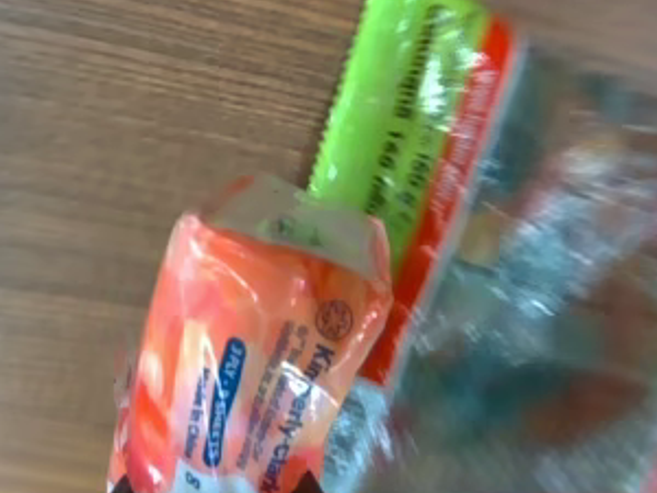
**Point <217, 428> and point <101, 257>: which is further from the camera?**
Point <101, 257>, I'd say.

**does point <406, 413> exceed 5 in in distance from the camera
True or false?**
True

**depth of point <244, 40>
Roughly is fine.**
It's about 7 in away.

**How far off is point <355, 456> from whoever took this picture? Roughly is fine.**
The camera is 7 in from point <355, 456>.

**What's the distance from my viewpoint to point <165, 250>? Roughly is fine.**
It's 7 in away.

